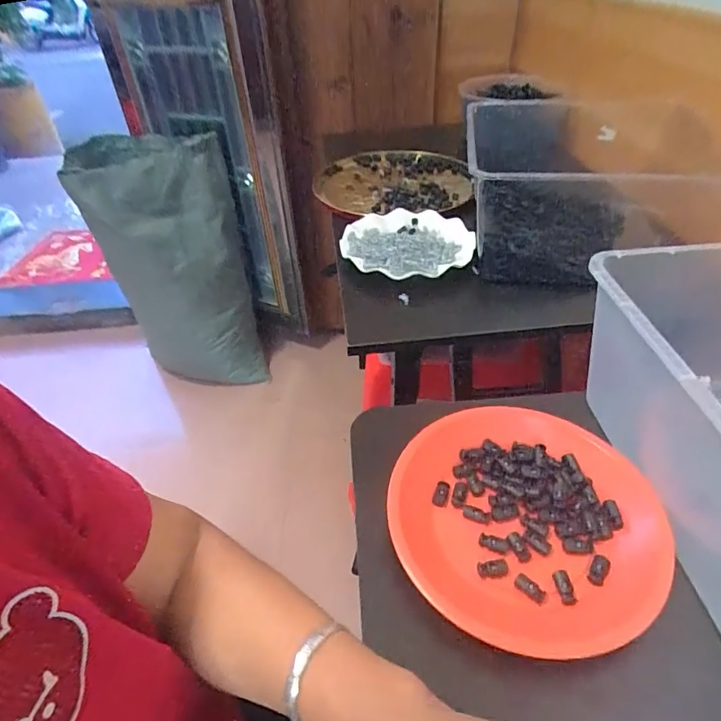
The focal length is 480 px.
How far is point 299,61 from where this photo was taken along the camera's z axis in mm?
898

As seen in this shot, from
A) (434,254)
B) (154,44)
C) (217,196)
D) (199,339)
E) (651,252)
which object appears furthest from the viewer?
(199,339)

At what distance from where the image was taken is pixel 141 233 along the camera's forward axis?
1.226 m

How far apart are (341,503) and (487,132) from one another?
52.48 inches

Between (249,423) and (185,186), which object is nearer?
(185,186)

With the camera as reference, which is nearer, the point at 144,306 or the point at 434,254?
the point at 434,254

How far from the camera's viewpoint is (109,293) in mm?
1867

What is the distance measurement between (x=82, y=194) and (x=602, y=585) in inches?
51.27

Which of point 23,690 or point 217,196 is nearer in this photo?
point 23,690

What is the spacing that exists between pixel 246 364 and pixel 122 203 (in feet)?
2.046

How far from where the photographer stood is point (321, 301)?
5.439 ft

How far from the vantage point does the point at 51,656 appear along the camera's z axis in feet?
0.688

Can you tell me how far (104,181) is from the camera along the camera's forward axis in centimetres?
115.9

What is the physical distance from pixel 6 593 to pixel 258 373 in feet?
4.795

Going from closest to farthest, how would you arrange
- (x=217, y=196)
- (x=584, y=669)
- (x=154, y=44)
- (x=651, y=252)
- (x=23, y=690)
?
(x=23, y=690)
(x=584, y=669)
(x=651, y=252)
(x=154, y=44)
(x=217, y=196)

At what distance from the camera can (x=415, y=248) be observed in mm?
657

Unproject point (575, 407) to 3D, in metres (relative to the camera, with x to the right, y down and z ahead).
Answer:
(0.216, 0.047, 0.479)

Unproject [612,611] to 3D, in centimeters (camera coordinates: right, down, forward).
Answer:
(16.3, 16.2, 30.9)

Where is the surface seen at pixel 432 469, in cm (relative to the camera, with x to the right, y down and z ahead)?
(6.0, 9.1, 39.8)

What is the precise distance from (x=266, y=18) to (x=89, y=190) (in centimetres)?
59.2

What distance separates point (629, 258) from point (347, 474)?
4.851 feet

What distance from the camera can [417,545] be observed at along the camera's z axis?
344mm

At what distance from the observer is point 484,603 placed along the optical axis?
320 mm
